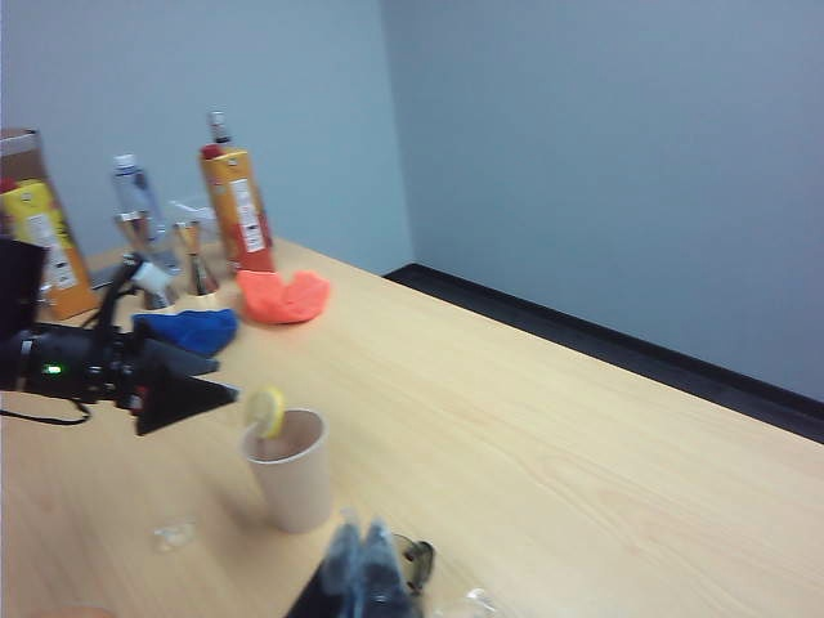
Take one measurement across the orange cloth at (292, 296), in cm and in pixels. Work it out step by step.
True span: about 13.1 cm
Edges: (245, 296), (327, 296)
Span in the image = 327 - 245 = 82 px
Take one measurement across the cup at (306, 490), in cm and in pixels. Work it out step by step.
True span: about 9.2 cm
Edges: (281, 430), (320, 523)
Span in the image = sqrt((320 - 281)^2 + (523 - 430)^2) = 101 px
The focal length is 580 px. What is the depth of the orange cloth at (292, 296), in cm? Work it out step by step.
Distance from the camera = focal length * true span / span in the image = 580 * 13.1 / 82 = 92.7 cm
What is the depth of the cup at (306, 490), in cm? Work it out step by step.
Distance from the camera = focal length * true span / span in the image = 580 * 9.2 / 101 = 52.8 cm
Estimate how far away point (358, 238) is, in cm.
269.4
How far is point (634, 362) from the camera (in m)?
2.111
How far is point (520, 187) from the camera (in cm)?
223.3
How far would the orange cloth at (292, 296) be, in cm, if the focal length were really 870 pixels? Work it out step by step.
Distance from the camera = focal length * true span / span in the image = 870 * 13.1 / 82 = 139.0 cm
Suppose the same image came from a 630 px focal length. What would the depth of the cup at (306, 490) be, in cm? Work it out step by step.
Distance from the camera = focal length * true span / span in the image = 630 * 9.2 / 101 = 57.4 cm
